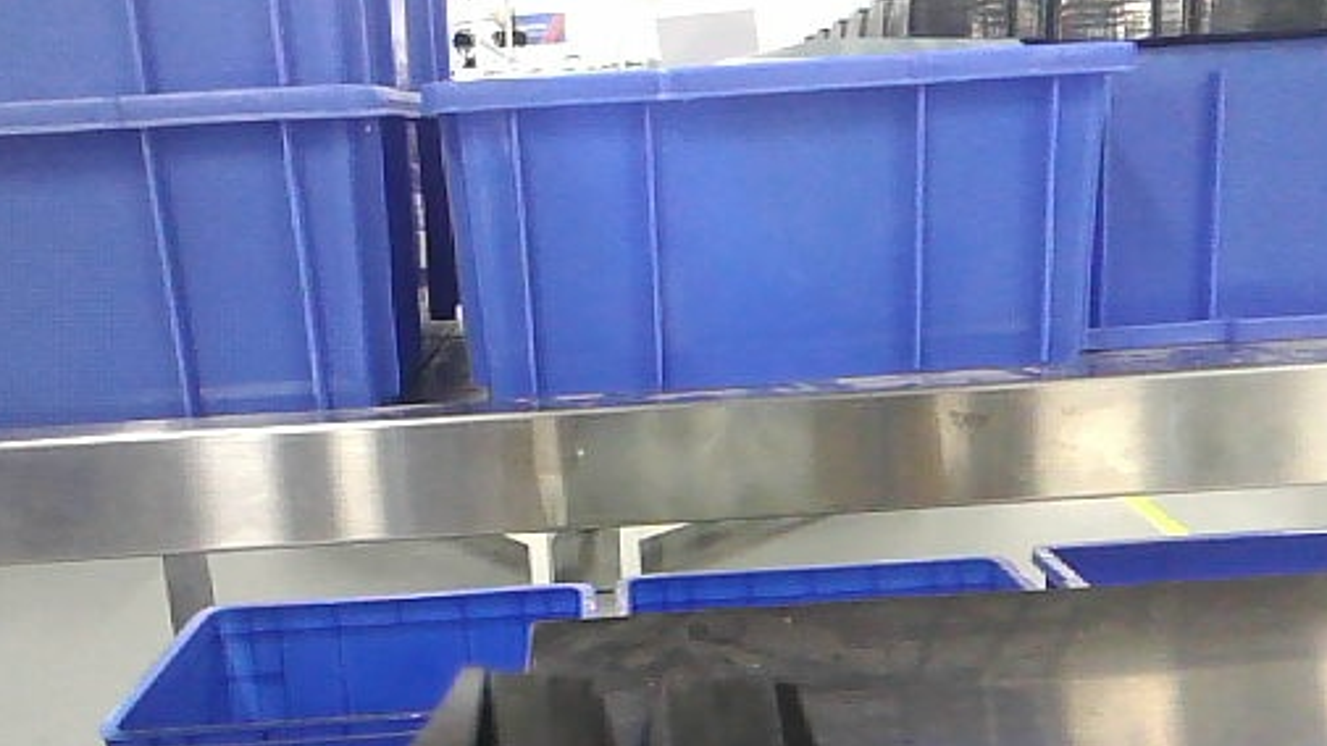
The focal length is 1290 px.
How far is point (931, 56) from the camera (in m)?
0.635
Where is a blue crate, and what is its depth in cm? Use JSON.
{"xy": [834, 216], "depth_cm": 66.5}
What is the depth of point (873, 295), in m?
0.673
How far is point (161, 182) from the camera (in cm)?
64.6
